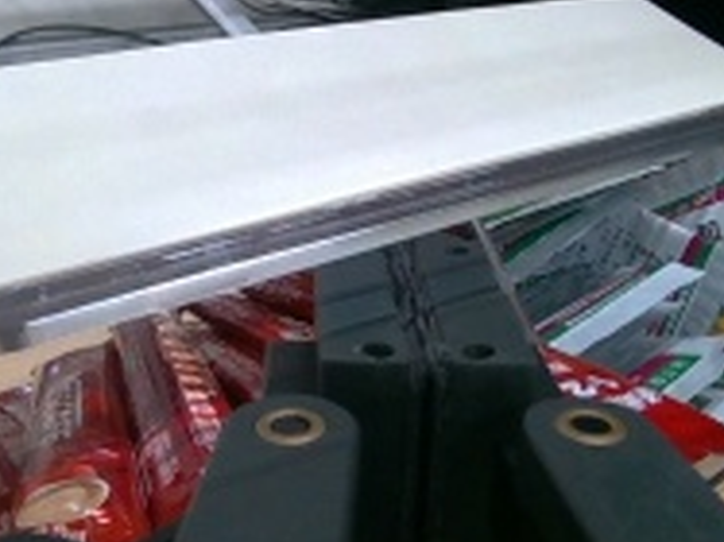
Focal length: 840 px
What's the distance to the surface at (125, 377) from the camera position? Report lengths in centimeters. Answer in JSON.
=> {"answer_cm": 19.0}
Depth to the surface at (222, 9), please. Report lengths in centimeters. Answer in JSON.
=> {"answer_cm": 209.8}
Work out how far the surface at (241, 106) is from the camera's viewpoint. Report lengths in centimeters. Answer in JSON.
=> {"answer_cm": 18.7}
